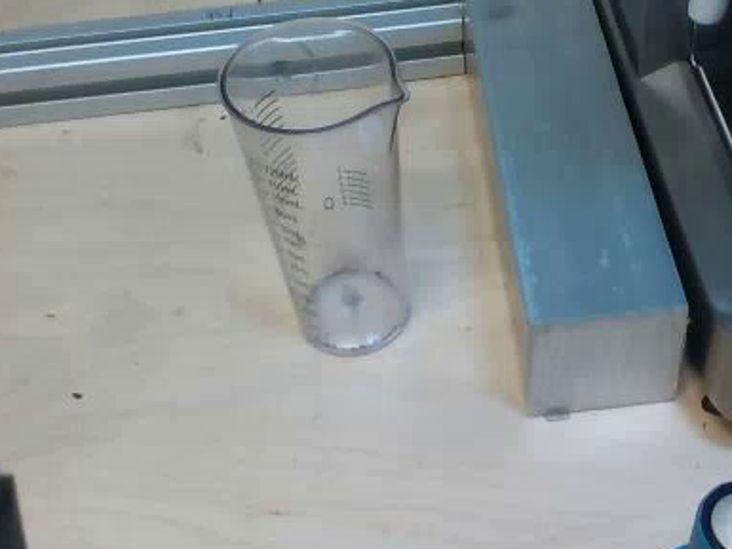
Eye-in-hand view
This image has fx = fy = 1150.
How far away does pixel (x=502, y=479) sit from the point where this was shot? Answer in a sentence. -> The camera sees pixel (x=502, y=479) at a depth of 37.5 centimeters.
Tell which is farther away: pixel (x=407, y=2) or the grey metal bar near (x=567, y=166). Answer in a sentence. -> Out of pixel (x=407, y=2) and the grey metal bar near (x=567, y=166), the one further from the camera is pixel (x=407, y=2).
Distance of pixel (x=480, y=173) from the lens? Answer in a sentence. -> From where the picture was taken, pixel (x=480, y=173) is about 46.8 centimeters away.
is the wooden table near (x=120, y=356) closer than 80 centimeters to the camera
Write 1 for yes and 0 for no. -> 1
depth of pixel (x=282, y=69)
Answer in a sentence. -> Relative to the camera, pixel (x=282, y=69) sits at a depth of 36.6 centimeters.
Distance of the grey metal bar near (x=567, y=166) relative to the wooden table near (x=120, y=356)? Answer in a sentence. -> The segment joining the wooden table near (x=120, y=356) and the grey metal bar near (x=567, y=166) has a length of 17.4 centimeters.
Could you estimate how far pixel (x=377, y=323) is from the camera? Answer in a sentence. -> The estimated depth of pixel (x=377, y=323) from the camera is 40.6 centimeters.
